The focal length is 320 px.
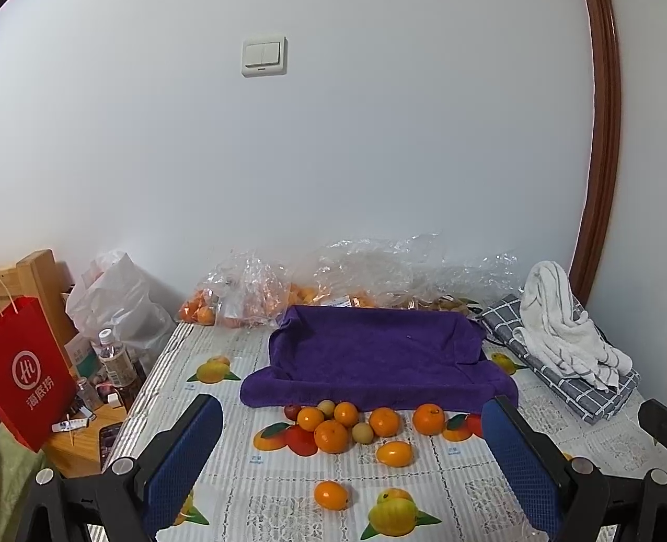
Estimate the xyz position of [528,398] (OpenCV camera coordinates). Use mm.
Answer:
(306, 194, 409)

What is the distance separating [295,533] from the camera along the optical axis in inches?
9.38

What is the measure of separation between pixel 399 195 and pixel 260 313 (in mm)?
362

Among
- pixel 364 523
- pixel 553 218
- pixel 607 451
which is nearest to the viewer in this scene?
pixel 364 523

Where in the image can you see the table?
[305,518]

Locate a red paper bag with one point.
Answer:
[17,361]

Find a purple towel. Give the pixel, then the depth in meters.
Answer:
(378, 357), 0.505 meters

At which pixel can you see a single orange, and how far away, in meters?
[331,495], 0.265 meters

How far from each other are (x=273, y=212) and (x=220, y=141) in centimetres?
19.1

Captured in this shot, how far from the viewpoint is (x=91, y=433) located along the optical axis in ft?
1.57

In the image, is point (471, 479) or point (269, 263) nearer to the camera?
point (471, 479)

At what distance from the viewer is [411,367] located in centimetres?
48.4

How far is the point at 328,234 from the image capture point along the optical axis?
0.67m

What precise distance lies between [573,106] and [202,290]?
0.94 meters

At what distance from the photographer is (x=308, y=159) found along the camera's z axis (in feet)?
2.02

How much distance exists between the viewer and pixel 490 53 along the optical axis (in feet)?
1.68

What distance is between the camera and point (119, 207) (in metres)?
0.64

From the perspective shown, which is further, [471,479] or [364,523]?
[471,479]

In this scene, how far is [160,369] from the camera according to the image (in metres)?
0.46

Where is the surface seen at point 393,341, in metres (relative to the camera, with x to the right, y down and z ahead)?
(0.104, 0.123, 0.546)

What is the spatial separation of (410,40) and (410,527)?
2.574ft
